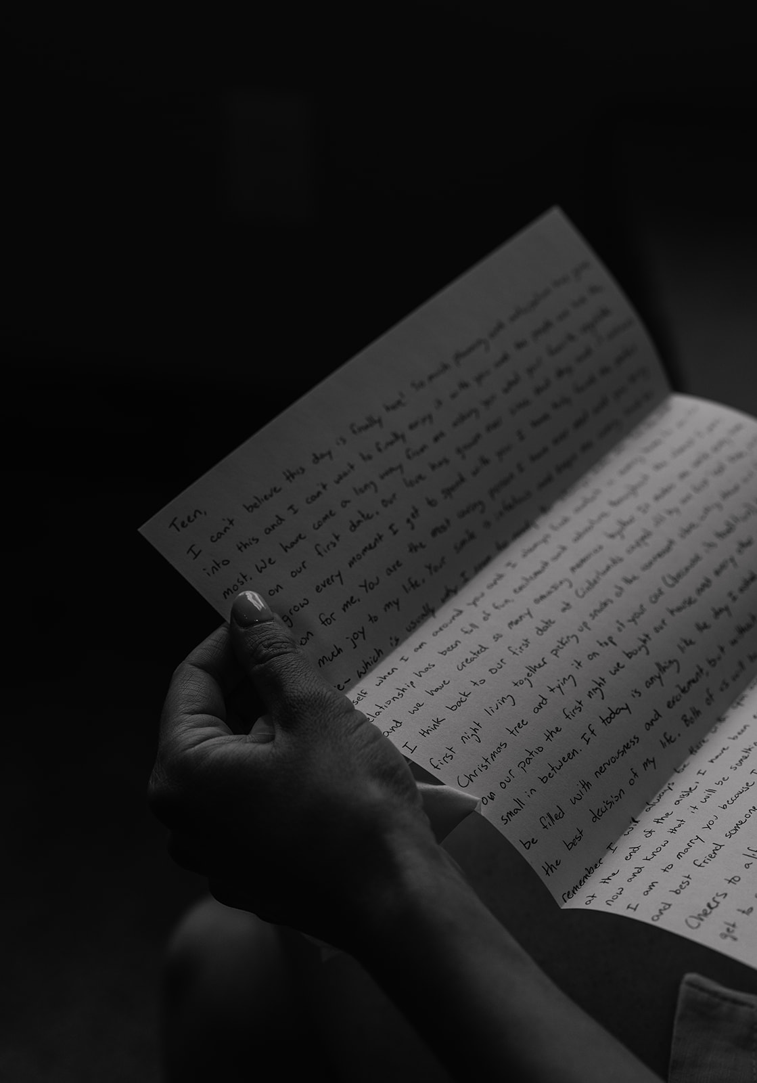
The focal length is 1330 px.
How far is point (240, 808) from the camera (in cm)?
42.4
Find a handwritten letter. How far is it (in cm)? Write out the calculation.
Position in the image: (419, 454)
Edges: (220, 610), (623, 298)
Span in the image = √((623 − 220)² + (610 − 298)²) = 510 px
Actual span ≈ 20.5 cm
Depth = focal length × actual span ÷ span in the image = 1330 × 20.5 ÷ 510 = 53.5 cm
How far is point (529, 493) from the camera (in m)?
0.556
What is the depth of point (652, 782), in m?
0.487
